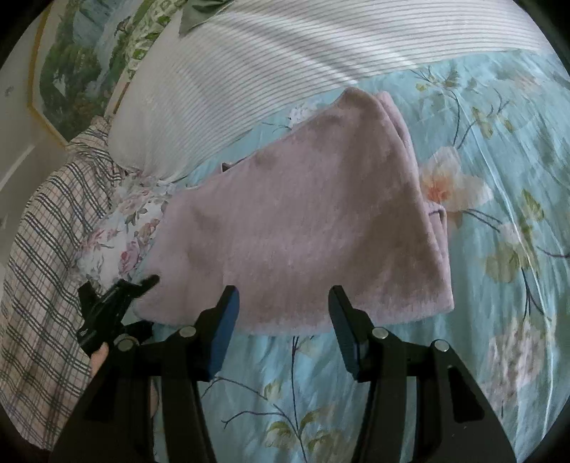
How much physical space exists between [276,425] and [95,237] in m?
0.70

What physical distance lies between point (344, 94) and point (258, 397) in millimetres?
360

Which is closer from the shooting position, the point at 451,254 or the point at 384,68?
the point at 451,254

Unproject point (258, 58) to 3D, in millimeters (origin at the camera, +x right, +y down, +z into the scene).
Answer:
(-45, -326, 308)

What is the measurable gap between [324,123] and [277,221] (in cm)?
15.8

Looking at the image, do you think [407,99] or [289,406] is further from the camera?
[407,99]

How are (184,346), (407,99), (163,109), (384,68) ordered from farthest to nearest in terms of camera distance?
(163,109), (384,68), (407,99), (184,346)

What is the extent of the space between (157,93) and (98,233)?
0.45 meters

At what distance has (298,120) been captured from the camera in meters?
0.36

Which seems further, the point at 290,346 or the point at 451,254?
the point at 290,346

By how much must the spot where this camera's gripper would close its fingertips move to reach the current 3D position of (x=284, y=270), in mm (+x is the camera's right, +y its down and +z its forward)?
(1, -2, 86)

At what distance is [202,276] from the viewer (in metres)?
0.30

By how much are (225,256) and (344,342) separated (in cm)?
22.5

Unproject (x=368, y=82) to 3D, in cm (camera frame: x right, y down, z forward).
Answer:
(14.8, -26.4, 29.1)

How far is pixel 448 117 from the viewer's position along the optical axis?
16.5 centimetres

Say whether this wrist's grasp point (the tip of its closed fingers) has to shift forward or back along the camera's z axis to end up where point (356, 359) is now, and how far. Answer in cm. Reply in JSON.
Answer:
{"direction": "back", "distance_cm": 5.9}

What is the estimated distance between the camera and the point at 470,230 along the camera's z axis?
4.71 inches

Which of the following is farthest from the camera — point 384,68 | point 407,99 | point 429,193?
point 384,68

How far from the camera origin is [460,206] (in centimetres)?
13.5

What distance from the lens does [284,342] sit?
0.17m

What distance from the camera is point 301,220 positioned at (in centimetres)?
23.6

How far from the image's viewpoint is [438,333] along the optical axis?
4.06 inches

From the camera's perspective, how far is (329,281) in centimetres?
18.0

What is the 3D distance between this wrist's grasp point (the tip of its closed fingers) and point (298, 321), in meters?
0.06

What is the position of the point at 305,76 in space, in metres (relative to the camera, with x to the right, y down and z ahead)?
(0.041, -0.293, 0.326)

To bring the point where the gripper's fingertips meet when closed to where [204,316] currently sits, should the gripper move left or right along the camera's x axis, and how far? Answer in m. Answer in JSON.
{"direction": "left", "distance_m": 0.036}

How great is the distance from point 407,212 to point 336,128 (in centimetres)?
16.9
